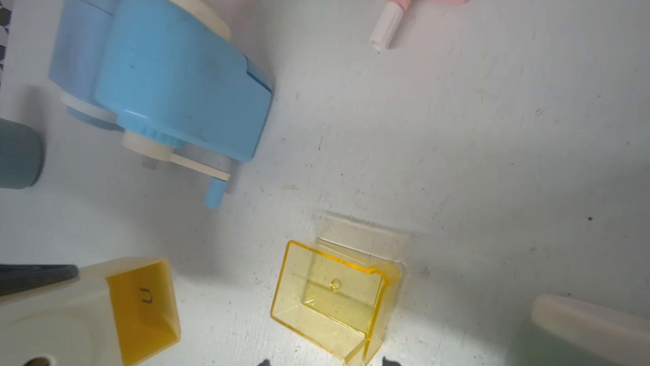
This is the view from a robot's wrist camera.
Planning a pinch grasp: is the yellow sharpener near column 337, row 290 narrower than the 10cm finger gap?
Yes
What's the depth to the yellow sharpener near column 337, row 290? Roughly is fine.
Around 17cm
